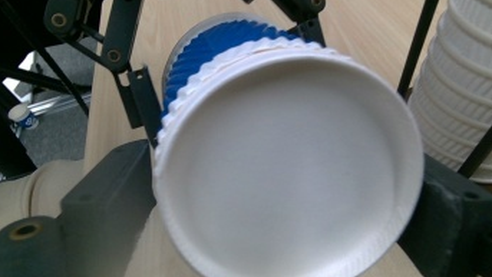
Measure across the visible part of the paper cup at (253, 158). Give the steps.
True size ~ 6.2 cm
Edges: (159, 135), (416, 199)
Size in the image = sqrt((416 - 159)**2 + (199 - 135)**2) = 265 px
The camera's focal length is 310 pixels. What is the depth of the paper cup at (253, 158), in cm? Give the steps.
Depth = focal length * true size / size in the image = 310 * 6.2 / 265 = 7.3 cm
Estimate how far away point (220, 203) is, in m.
0.07
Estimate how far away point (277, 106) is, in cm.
6.7
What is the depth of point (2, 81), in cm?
128.2
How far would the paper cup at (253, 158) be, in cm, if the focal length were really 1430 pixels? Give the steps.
Depth = focal length * true size / size in the image = 1430 * 6.2 / 265 = 33.5 cm
